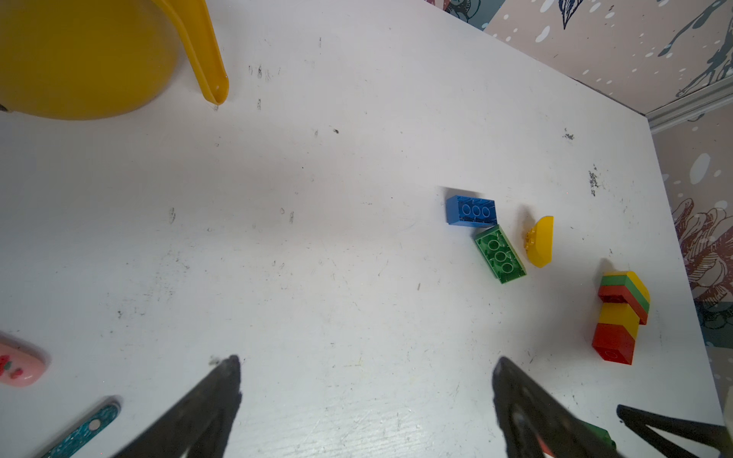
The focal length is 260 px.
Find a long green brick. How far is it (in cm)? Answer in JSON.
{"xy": [492, 242], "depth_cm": 33.1}
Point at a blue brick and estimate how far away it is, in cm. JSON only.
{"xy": [472, 212], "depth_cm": 32.3}
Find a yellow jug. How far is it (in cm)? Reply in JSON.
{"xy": [90, 54], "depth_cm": 15.9}
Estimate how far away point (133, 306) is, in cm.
19.7
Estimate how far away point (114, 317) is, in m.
0.191
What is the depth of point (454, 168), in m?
0.355
